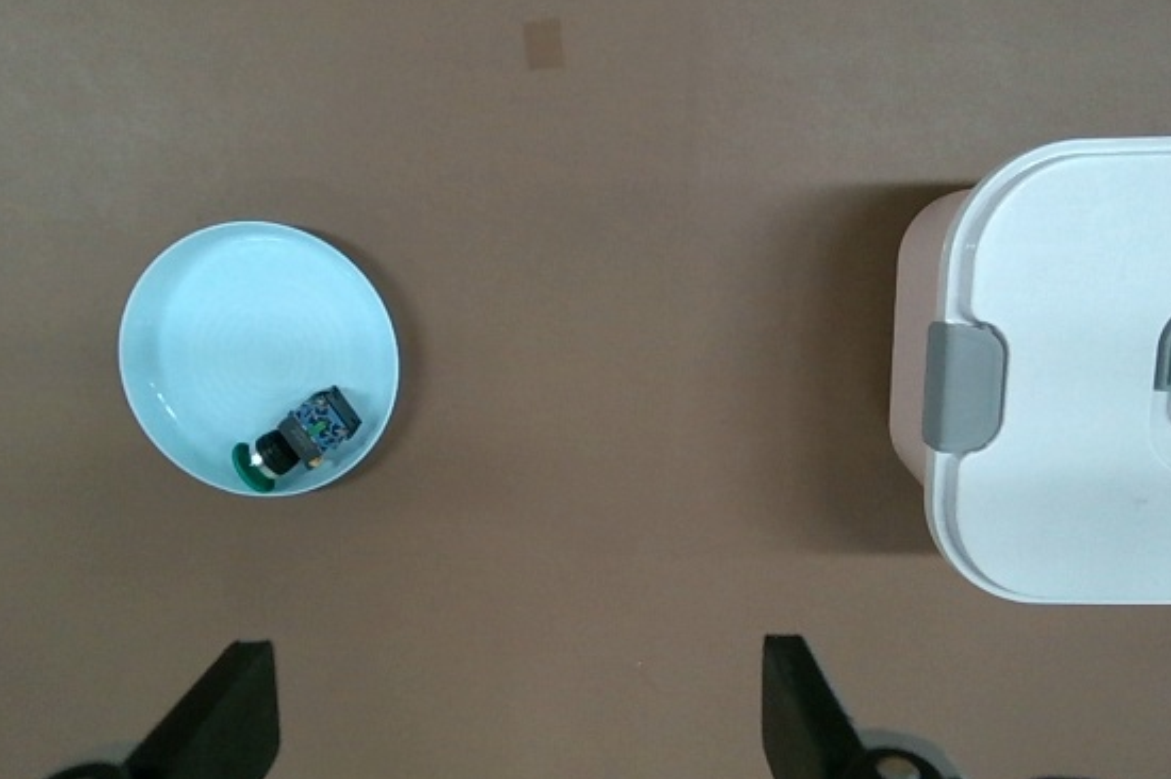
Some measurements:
How wide is the blue plate from the gripper's point of view? I need it in centimeters.
18.7 cm
Order the white box and the blue plate by distance to the camera: which is closest?
the white box
